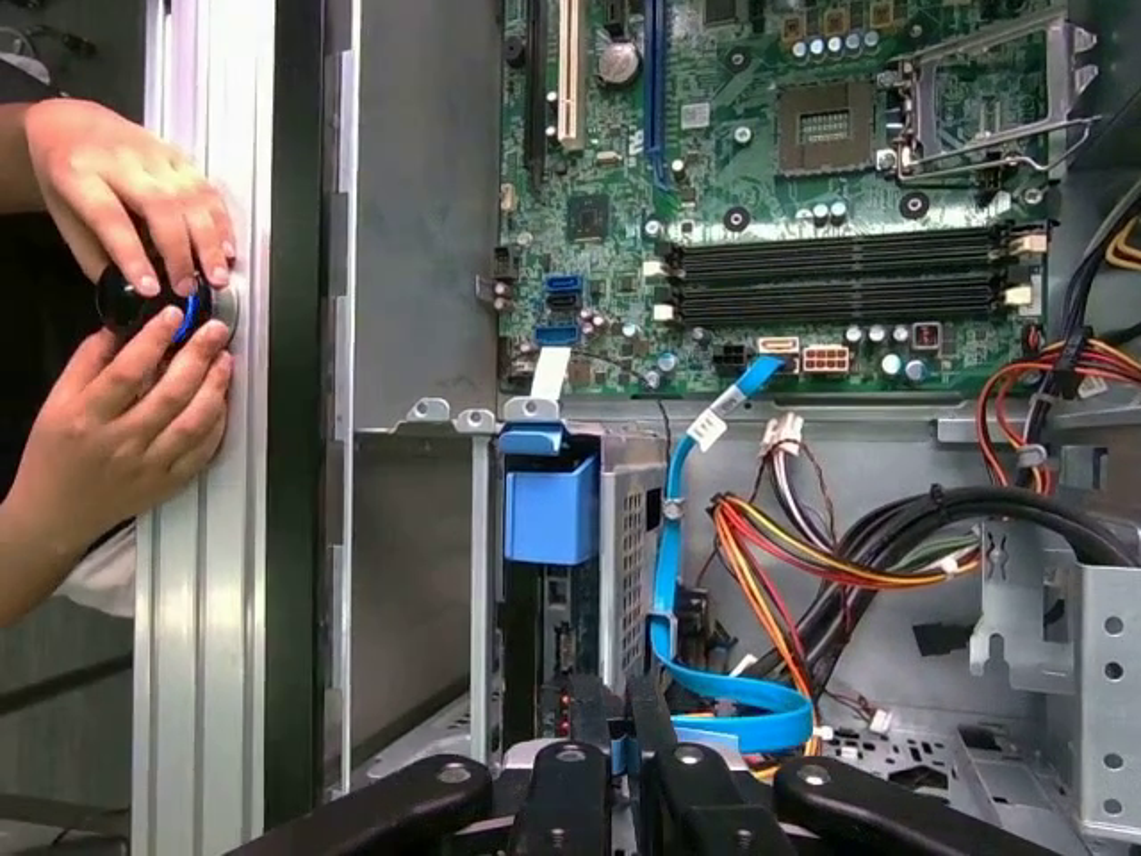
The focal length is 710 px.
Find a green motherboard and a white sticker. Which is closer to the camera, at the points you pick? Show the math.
Green motherboard: at (735, 223), depth ≈ 32.4 cm
White sticker: at (553, 364), depth ≈ 29.2 cm
Depths: 29.2 < 32.4
Closer to the camera: white sticker
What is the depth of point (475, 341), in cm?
34.6
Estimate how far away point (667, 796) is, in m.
0.10
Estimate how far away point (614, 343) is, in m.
0.34
